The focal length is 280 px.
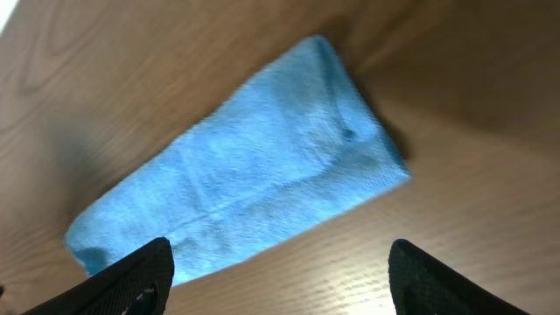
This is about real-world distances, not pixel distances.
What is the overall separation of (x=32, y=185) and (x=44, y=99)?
12.3 cm

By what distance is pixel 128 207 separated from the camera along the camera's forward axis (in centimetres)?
25.8

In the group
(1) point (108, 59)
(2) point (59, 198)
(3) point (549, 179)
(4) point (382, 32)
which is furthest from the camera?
(2) point (59, 198)

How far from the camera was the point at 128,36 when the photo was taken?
0.279m

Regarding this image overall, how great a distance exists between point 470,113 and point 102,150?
0.335 metres

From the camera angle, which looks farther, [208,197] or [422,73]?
[208,197]

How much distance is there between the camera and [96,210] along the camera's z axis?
0.267 m

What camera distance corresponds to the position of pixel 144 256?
7.8cm

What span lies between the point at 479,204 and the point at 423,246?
0.038 meters

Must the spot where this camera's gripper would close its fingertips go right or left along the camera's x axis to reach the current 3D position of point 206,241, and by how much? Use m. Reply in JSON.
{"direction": "left", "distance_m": 0.056}

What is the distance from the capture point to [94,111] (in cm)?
31.2

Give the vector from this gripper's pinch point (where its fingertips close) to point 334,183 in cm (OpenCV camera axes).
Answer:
(3.4, -1.9, 7.5)

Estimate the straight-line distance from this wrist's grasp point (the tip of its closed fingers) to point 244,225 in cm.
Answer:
11.5

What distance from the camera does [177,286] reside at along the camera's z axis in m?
0.266

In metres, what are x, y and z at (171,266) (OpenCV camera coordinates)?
(-0.036, 0.038, 0.097)

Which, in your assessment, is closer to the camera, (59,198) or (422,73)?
(422,73)

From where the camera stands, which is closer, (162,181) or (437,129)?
(437,129)

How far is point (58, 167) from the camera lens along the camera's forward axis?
0.356m

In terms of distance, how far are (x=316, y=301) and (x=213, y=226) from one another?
94 mm

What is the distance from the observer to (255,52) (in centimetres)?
21.2

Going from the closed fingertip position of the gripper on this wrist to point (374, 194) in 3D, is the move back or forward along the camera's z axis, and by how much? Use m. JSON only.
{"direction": "forward", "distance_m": 0.064}

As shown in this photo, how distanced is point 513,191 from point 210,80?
21.3 centimetres

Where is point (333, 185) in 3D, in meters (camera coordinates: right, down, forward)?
(0.034, 0.017, 0.170)

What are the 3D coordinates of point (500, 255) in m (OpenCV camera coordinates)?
(0.118, 0.052, 0.149)

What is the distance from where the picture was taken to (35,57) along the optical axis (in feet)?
1.205

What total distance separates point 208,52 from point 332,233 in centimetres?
17.1

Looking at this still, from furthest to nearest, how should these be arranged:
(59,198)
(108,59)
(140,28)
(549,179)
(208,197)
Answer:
(59,198), (108,59), (140,28), (208,197), (549,179)
